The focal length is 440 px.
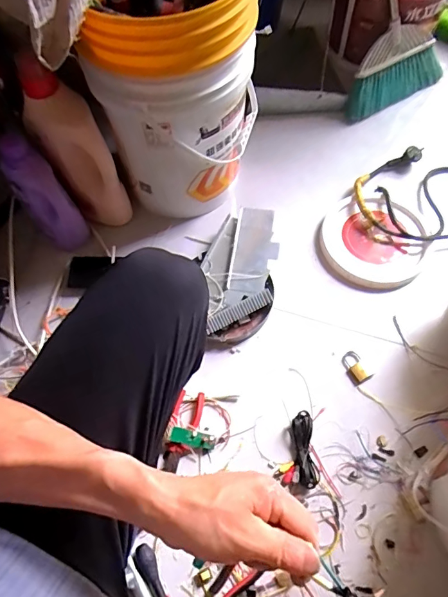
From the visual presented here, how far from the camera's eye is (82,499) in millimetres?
349

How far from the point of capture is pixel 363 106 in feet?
3.588

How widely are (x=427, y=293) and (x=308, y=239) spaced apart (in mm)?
260

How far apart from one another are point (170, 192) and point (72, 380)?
58.4 centimetres

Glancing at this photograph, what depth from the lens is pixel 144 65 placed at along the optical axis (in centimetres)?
62.9

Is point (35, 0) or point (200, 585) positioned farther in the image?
point (200, 585)

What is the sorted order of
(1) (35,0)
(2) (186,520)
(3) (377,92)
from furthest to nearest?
(3) (377,92) → (1) (35,0) → (2) (186,520)

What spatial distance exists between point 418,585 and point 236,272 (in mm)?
596

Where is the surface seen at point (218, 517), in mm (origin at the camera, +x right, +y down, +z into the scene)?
(-4, 160, 322)

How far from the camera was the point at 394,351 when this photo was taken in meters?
0.842

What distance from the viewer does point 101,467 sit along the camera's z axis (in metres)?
0.339

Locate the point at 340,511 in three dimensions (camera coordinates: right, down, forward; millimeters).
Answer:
(188, 345, 724)

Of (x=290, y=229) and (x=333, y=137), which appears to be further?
(x=333, y=137)

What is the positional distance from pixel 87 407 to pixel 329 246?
675 mm

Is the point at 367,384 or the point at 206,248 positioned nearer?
the point at 367,384

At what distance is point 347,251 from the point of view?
0.937m

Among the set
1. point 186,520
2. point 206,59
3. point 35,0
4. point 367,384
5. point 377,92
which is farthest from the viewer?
point 377,92

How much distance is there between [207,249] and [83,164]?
0.306 m

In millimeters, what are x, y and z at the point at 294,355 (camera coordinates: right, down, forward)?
(134, 109, 846)

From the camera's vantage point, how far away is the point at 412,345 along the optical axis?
33.38 inches

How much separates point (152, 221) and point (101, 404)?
25.76 inches

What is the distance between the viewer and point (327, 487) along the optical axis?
0.741m

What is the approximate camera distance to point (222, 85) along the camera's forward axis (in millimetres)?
700
